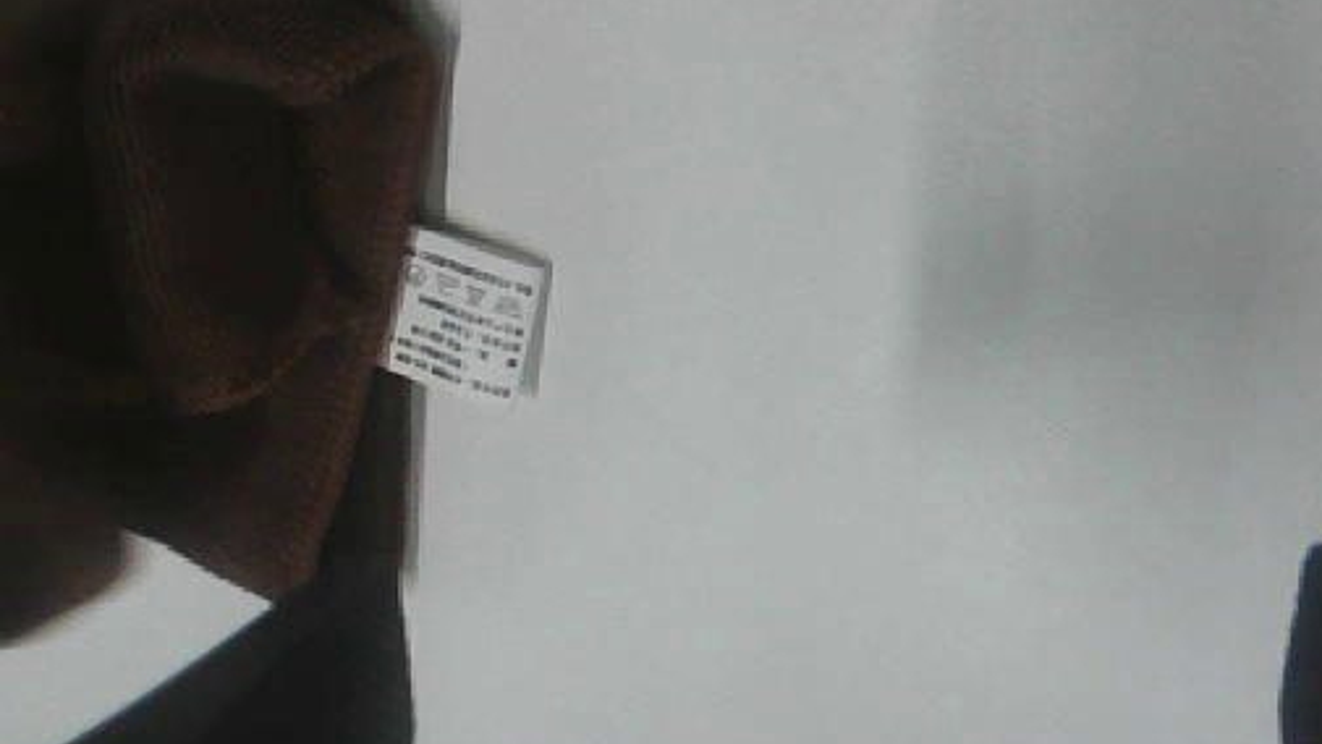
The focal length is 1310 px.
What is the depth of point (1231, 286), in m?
0.167
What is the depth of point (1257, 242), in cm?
16.4
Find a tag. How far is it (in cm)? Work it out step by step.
Position in the image: (467, 318)
Endpoints: (455, 392), (489, 239)
Size in the image = sqrt((489 - 455)^2 + (392 - 239)^2) = 157 px
True size: about 2.8 cm
Depth = focal length * true size / size in the image = 1310 * 2.8 / 157 = 23.4 cm
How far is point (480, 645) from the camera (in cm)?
24.1
